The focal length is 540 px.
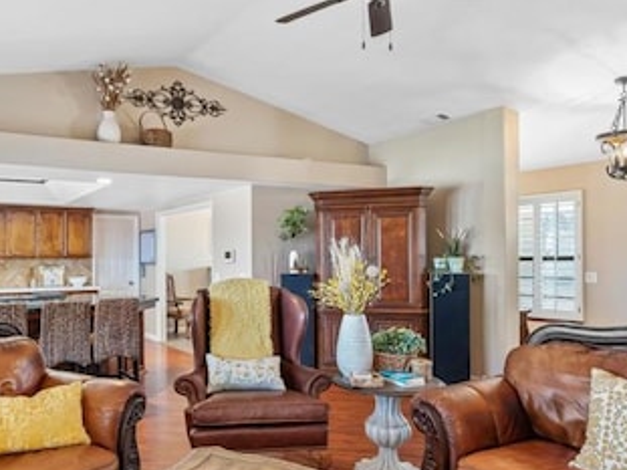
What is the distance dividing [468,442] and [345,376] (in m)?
0.80

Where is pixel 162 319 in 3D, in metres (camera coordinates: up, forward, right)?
(-1.30, 7.83, -2.34)

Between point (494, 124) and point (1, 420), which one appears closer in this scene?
point (1, 420)

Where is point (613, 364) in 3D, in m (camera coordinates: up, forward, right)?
(-0.59, 2.67, 1.29)

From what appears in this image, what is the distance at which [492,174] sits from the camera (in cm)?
555

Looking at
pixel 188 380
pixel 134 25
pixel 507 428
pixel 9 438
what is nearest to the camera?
pixel 9 438

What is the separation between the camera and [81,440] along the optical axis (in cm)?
227

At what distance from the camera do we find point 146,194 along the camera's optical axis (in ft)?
21.0

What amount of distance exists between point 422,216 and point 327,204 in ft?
3.13

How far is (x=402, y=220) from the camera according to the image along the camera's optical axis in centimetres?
577

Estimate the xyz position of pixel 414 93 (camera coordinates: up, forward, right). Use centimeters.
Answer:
(130, 538, 87)

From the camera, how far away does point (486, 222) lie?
18.3 ft

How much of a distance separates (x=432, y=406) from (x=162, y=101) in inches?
155

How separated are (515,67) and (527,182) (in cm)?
345

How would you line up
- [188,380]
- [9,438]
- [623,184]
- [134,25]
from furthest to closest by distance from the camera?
[623,184] > [134,25] > [188,380] > [9,438]

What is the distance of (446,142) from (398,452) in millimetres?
3483

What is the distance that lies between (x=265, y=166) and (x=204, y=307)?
244cm

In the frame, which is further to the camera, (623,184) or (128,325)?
(623,184)

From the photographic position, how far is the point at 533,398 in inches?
110

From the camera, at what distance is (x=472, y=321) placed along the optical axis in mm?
5655

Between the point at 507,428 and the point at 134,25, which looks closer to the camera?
the point at 507,428

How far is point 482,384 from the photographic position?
2803 millimetres

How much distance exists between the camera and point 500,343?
544 cm
